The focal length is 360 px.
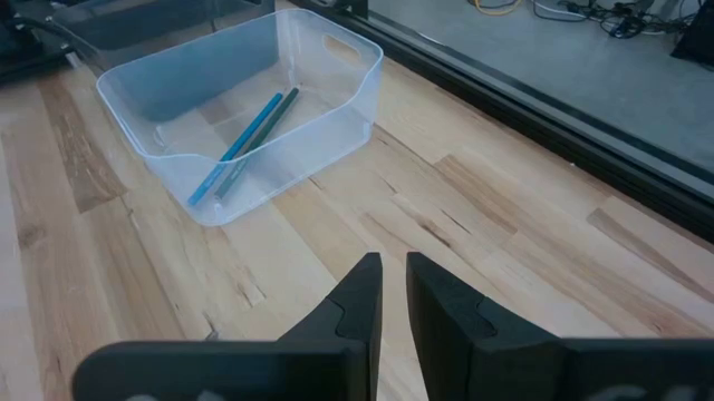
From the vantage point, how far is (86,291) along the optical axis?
24.9cm

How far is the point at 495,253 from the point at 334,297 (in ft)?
0.69

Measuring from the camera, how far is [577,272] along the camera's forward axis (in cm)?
24.6

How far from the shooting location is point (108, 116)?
1.259ft

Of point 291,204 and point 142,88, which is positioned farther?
point 142,88

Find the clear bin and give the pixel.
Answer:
(241, 133)

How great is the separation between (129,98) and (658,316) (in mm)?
428

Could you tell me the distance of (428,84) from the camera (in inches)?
15.94

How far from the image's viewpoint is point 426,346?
3.30 inches

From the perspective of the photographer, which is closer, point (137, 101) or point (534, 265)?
point (534, 265)

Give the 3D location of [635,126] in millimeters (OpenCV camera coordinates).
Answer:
(1299, -362, 1679)

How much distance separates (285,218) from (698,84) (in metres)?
2.53

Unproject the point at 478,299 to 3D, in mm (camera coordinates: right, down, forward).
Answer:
(24, 20, 74)

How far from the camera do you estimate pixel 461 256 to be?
0.846 ft

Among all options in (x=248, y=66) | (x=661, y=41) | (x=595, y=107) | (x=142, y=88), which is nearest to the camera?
(x=142, y=88)

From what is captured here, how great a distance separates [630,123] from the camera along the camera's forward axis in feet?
5.58

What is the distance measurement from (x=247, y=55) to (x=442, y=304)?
37.0 centimetres

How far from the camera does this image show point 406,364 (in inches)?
8.30
